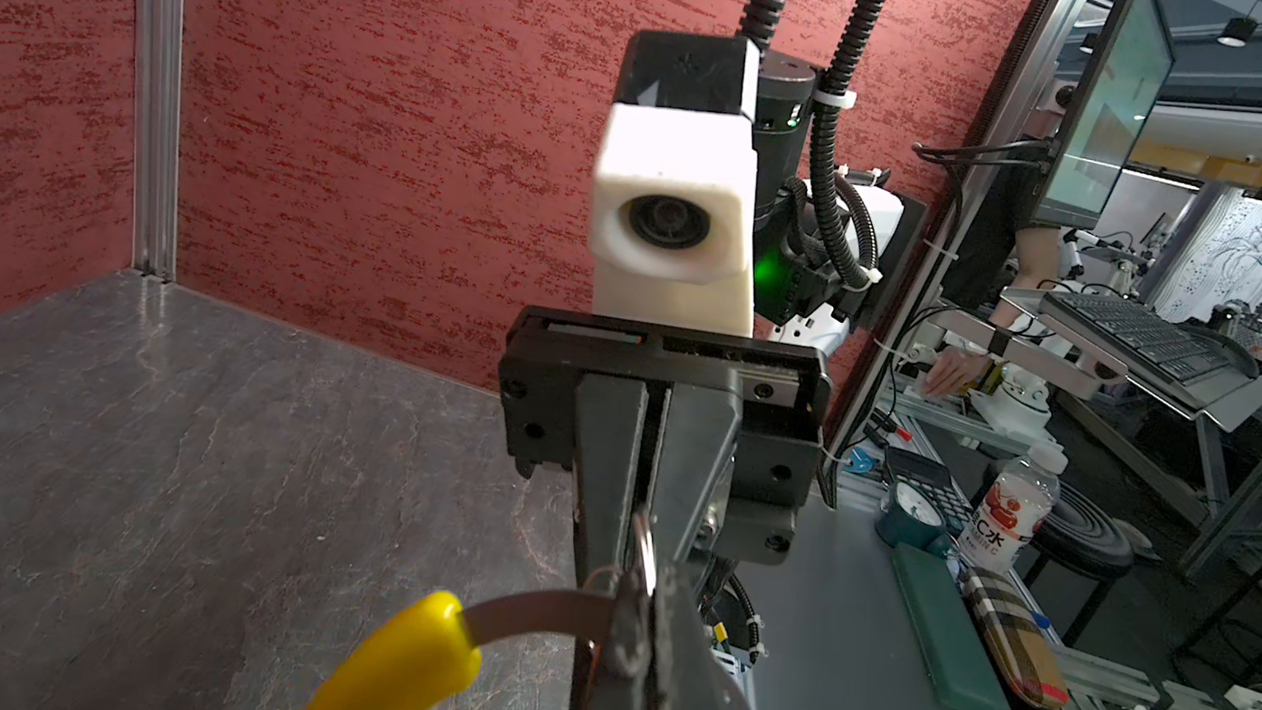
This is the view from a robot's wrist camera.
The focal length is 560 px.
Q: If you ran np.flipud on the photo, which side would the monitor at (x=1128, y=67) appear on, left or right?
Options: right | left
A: right
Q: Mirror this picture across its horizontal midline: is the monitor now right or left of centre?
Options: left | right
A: right
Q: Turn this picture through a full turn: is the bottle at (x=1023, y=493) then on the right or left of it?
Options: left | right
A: right
